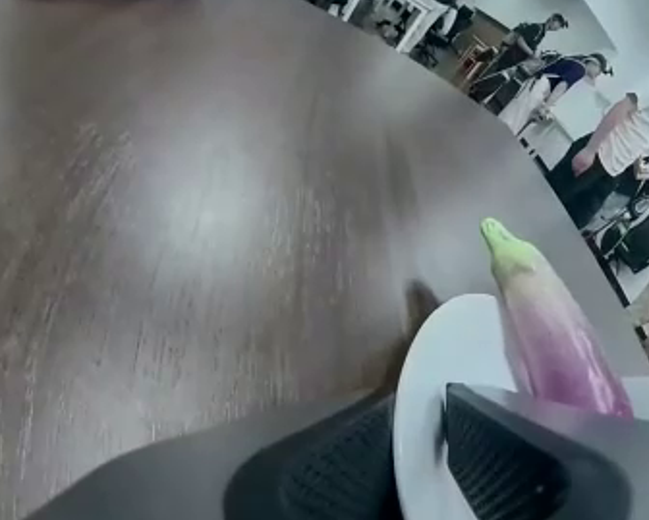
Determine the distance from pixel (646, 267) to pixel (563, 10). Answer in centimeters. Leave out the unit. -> 378.7
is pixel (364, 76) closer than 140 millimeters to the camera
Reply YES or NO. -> NO.
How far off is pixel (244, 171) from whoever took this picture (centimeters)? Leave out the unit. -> 14.9
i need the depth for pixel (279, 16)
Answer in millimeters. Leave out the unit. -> 302
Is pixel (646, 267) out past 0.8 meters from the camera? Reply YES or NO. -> YES.
